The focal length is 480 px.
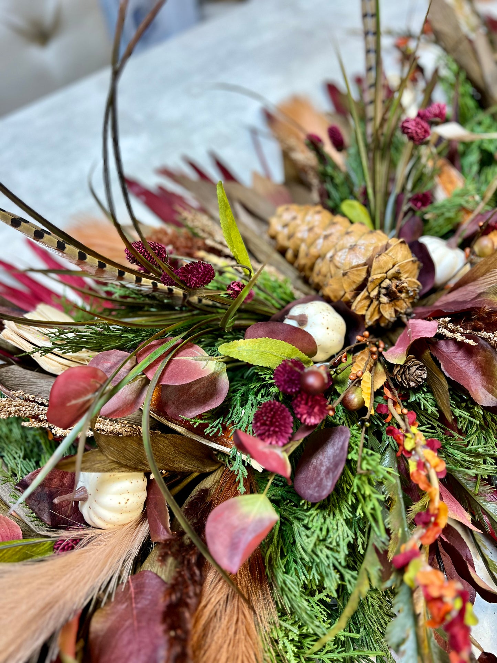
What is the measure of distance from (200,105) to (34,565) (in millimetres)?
1003

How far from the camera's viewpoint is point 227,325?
437 mm

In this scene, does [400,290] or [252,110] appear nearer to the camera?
[400,290]

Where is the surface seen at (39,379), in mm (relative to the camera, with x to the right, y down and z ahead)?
(-199, 46, 461)

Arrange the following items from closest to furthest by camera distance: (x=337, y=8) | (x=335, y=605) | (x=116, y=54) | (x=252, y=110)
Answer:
(x=116, y=54) → (x=335, y=605) → (x=252, y=110) → (x=337, y=8)

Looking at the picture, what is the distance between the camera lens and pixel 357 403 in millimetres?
417

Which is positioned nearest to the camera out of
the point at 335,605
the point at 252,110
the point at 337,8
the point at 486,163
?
the point at 335,605

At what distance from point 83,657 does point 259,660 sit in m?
0.13

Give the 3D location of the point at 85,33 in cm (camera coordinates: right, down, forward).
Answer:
(-51, -93, 151)

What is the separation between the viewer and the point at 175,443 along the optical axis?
1.37ft

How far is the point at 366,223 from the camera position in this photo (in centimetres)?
58

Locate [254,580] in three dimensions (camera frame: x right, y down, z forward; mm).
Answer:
(5, 207, 402)

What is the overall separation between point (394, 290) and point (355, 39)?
101 centimetres

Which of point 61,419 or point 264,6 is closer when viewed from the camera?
point 61,419

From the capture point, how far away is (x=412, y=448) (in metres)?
0.37

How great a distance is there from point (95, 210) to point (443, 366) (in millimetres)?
706

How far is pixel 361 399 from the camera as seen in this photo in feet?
1.37

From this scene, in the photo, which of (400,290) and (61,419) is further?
(400,290)

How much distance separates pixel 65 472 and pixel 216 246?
303 mm

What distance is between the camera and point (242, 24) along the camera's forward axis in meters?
1.32

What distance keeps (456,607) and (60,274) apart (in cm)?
31

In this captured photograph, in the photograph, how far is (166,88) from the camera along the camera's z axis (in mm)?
1142

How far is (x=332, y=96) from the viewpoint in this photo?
3.27 feet
